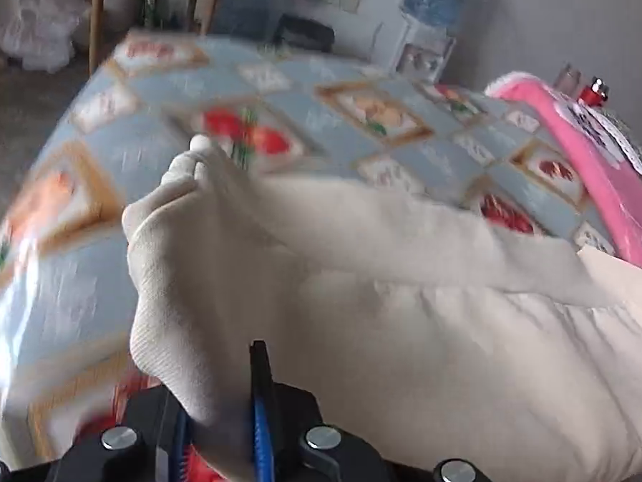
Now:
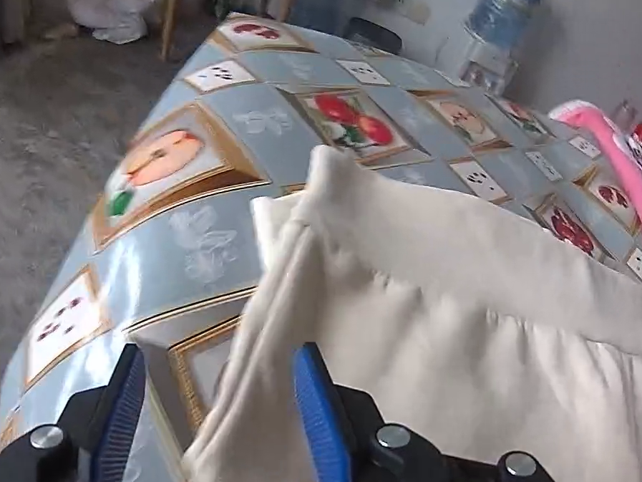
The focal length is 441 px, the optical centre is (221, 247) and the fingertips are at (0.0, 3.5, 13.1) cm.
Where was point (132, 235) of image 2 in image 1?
[5, 294]
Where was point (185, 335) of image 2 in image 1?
[43, 393]
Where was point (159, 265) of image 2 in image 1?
[22, 326]
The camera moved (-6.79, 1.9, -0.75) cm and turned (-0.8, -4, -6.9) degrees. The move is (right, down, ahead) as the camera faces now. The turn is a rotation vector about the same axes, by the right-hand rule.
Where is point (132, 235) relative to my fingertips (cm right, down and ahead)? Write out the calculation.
In image 1: (5, 294)
Lens distortion: too large to triangulate
Depth by eye ≈ 27.4 cm
Right of the camera = (x - centre x) * depth / focal length = (132 - 221) * 27.4 / 441 = -5.5 cm
Down from the camera = (y - centre y) * depth / focal length = (235 - 247) * 27.4 / 441 = -0.7 cm
From the fingertips = (right, down, depth) - fingertips = (-5.5, -0.7, 27.4) - (0.0, 3.5, 13.1) = (-5.5, -4.2, 14.3) cm
Between the fingers? no
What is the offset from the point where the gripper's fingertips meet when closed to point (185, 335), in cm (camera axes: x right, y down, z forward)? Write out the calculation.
In image 1: (43, 393)
Lens distortion: too large to triangulate
Depth by eye ≈ 22.1 cm
Right of the camera = (x - centre x) * depth / focal length = (185 - 221) * 22.1 / 441 = -1.8 cm
Down from the camera = (y - centre y) * depth / focal length = (335 - 247) * 22.1 / 441 = 4.4 cm
From the fingertips = (right, down, depth) - fingertips = (-1.8, 4.4, 22.1) - (0.0, 3.5, 13.1) = (-1.8, 0.9, 9.0) cm
Between the fingers? no
